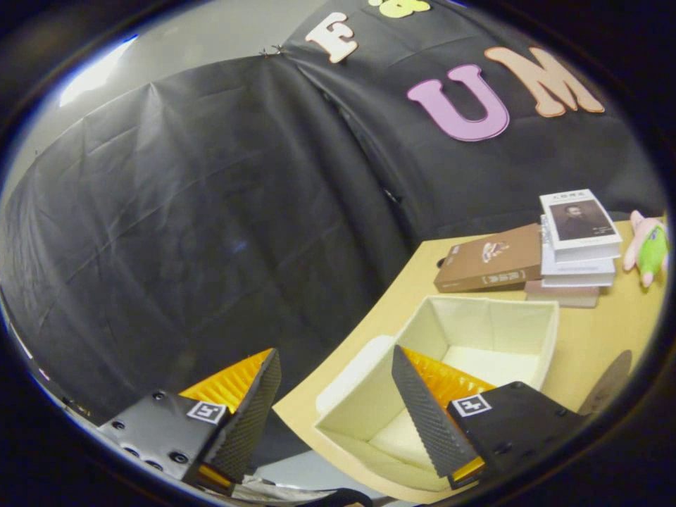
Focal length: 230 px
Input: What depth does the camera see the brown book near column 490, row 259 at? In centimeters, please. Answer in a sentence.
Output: The brown book near column 490, row 259 is at a depth of 46.4 cm.
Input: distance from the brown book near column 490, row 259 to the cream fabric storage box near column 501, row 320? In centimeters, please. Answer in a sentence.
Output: The vector from the brown book near column 490, row 259 to the cream fabric storage box near column 501, row 320 has a length of 26.9 cm.
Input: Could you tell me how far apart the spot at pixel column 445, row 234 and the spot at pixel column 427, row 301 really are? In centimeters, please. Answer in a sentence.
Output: The distance of the spot at pixel column 445, row 234 from the spot at pixel column 427, row 301 is about 73.1 cm.
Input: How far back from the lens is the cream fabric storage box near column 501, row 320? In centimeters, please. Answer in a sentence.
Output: In camera coordinates, the cream fabric storage box near column 501, row 320 has a depth of 25.0 cm.
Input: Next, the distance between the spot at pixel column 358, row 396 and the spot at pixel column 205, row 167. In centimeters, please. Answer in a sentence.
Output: The distance separating the spot at pixel column 358, row 396 and the spot at pixel column 205, row 167 is roughly 77.4 cm.
